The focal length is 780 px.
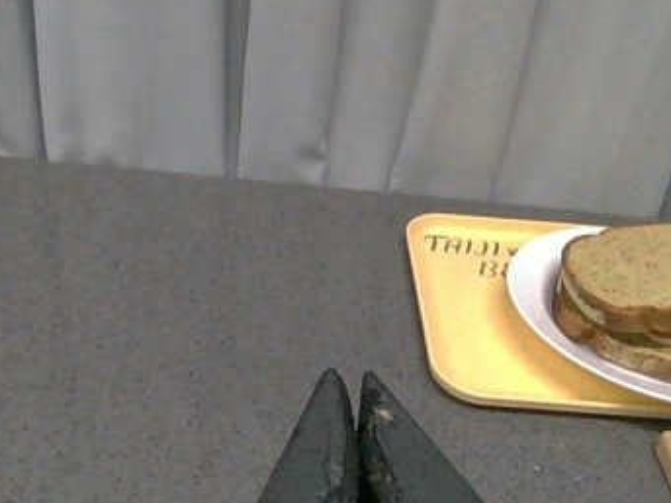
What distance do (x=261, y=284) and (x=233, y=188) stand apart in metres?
0.156

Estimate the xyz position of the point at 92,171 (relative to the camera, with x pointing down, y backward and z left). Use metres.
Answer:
(-0.076, -0.729, 0.232)

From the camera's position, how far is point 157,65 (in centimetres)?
68.5

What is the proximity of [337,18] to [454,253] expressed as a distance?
0.726 feet

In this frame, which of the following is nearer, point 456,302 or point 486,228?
point 456,302

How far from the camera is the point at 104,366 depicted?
50.3 cm

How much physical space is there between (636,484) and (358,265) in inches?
10.36

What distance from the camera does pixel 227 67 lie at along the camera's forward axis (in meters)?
0.698

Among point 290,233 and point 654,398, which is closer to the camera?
point 654,398

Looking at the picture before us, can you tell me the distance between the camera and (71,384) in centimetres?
48.5

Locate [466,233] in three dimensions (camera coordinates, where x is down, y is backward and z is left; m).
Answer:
(-0.015, -0.695, -0.113)

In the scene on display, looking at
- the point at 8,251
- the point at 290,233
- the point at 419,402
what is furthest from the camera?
the point at 290,233

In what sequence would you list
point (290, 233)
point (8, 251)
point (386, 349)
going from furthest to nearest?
point (290, 233), point (8, 251), point (386, 349)

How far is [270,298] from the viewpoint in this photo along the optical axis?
1.930 feet

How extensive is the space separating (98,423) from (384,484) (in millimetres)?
415

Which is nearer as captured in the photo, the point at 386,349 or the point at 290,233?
the point at 386,349

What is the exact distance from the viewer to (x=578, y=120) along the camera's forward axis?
0.708 meters

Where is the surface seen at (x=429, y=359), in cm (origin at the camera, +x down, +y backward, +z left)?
(7.3, -53.5, -6.2)

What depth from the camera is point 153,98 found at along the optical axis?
704mm

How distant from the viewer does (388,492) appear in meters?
0.077

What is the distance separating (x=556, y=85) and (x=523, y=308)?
0.752ft

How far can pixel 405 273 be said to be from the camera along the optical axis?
63.9 cm

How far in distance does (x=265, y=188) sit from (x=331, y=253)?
0.392 ft
